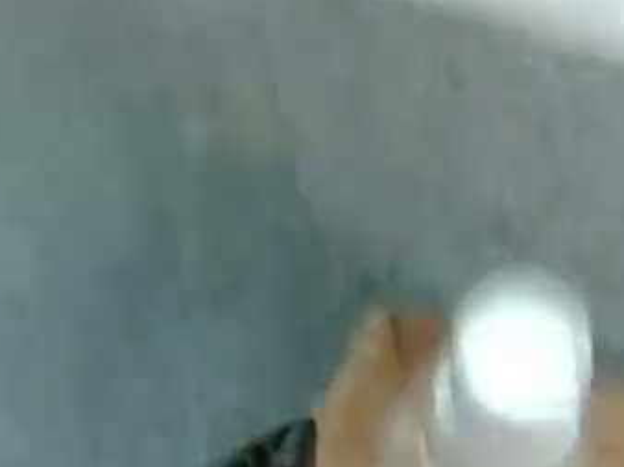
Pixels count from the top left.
The spot at pixel <558, 218> or the spot at pixel <154, 8>: which one is nearer the camera? Return JSON.
Answer:
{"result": "spot at pixel <558, 218>"}
Next, the distance between the spot at pixel <431, 220> and the spot at pixel <516, 8>. Answer in mm. Roughly is fine. Return JSON.
Answer:
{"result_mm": 89}
Report the depth value at the spot at pixel <74, 137>. Answer in mm. Roughly is fine. Return JSON.
Answer:
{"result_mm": 303}
Next, the distance between the spot at pixel <558, 218> and the spot at pixel <74, 137>. Answer in mm. Roughly is fine. Return JSON.
Answer:
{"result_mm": 168}
What's the distance from my viewpoint to the spot at pixel <431, 220>? Answer in mm. Roughly is fine. Return JSON.
Answer:
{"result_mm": 269}
